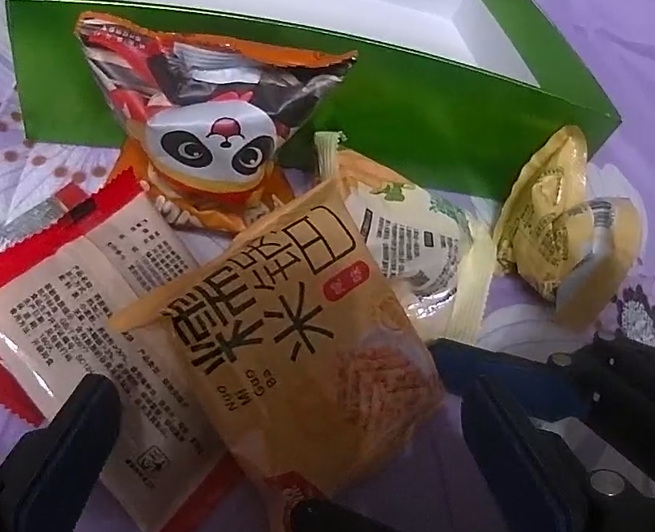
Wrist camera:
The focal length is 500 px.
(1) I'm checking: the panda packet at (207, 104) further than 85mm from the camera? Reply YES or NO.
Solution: YES
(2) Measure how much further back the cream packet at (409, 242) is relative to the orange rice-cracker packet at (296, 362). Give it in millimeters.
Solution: 54mm
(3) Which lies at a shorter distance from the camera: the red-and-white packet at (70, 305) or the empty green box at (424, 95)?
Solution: The red-and-white packet
